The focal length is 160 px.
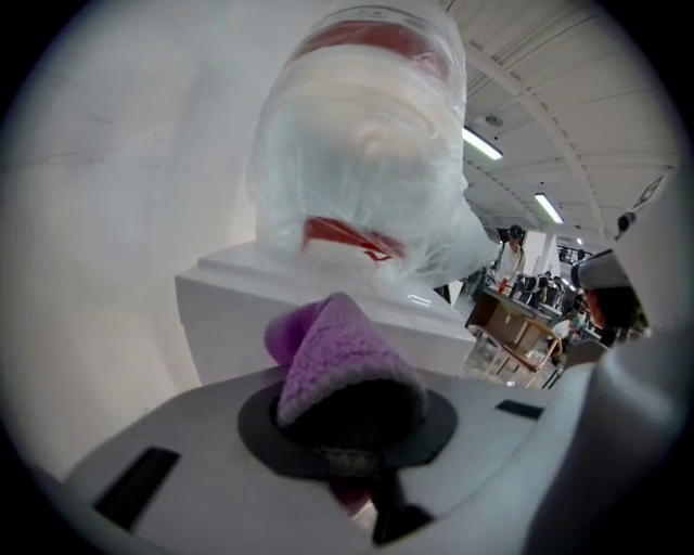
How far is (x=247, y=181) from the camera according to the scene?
0.491 meters

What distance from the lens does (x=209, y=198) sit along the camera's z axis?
343 millimetres

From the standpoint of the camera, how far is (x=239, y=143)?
365 millimetres

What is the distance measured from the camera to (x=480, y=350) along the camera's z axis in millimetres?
1611

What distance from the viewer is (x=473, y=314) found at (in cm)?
176.4

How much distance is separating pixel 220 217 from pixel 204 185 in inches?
4.76

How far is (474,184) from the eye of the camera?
2.893 metres

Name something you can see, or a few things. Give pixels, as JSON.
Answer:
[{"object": "water dispenser", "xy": [244, 309]}, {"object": "purple cloth", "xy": [339, 350]}]

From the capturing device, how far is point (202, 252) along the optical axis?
37.1 centimetres

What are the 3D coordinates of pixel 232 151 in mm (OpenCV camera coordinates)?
(-337, -380, 354)

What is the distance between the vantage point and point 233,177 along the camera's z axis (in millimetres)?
411

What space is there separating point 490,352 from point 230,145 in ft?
9.499

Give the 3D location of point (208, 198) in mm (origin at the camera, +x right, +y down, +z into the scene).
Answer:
(-370, -215, 339)
